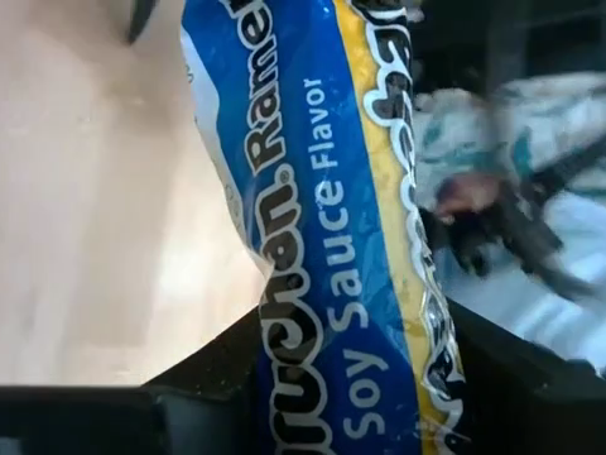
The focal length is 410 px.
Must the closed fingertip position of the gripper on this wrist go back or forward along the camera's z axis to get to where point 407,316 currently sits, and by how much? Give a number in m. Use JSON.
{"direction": "back", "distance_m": 0.045}

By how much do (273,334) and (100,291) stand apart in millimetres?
182

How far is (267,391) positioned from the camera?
67 millimetres

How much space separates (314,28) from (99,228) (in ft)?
0.594

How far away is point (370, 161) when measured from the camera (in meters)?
0.068

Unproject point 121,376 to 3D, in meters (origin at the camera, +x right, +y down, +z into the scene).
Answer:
(-0.100, 0.082, 0.228)

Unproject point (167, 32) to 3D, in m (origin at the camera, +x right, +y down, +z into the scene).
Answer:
(-0.082, -0.119, 0.251)

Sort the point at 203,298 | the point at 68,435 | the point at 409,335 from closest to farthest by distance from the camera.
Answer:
the point at 68,435 < the point at 409,335 < the point at 203,298

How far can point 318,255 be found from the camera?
6.6cm

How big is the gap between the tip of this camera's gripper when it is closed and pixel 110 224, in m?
0.160

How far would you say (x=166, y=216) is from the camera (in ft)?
0.818

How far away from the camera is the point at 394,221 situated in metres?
0.067

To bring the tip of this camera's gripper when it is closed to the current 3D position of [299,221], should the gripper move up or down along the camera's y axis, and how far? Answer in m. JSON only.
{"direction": "up", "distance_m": 0.021}

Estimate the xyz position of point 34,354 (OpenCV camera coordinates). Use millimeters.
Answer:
(-122, 58, 188)

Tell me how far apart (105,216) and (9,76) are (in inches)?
2.90

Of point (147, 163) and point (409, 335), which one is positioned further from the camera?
point (147, 163)

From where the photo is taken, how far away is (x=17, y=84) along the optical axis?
17.9cm

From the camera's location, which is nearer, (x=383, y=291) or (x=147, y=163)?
(x=383, y=291)

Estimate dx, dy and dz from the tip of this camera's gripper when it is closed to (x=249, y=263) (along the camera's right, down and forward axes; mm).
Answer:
(-57, 9, 225)

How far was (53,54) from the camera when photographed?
19.1cm

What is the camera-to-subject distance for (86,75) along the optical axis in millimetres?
204

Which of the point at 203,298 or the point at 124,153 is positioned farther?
the point at 203,298

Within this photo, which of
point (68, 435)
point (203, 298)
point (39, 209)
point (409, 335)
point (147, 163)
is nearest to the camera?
point (68, 435)

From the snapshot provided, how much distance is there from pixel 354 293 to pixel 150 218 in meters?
0.201

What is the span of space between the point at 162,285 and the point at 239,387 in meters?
0.210

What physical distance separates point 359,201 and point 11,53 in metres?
0.186

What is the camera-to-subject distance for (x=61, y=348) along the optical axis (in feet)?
0.652
